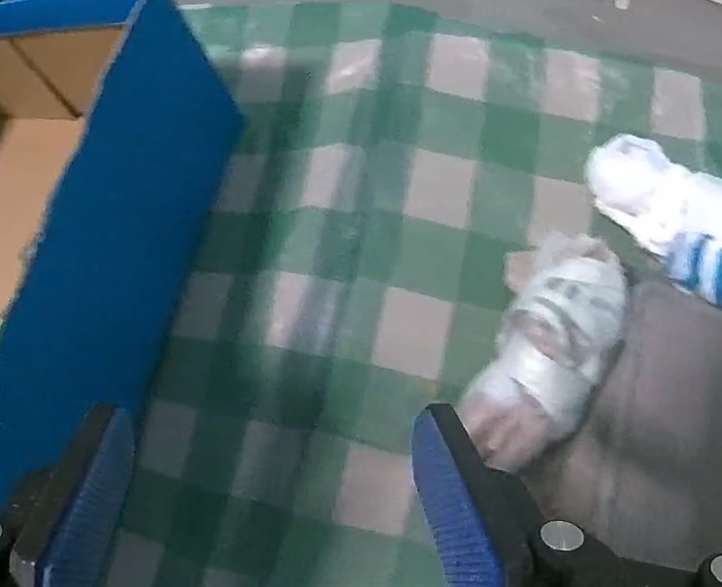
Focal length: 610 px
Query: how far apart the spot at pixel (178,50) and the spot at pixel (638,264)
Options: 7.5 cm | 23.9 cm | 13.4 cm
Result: 23.9 cm
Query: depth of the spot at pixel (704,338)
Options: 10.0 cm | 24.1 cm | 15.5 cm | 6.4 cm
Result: 24.1 cm
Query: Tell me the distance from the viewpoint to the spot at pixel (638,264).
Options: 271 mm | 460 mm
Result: 271 mm
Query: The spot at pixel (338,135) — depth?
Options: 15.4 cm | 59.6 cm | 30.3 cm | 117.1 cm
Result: 30.3 cm
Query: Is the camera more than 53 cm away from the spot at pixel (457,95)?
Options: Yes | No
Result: No
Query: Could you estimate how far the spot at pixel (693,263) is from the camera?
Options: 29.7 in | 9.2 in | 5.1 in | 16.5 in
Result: 9.2 in
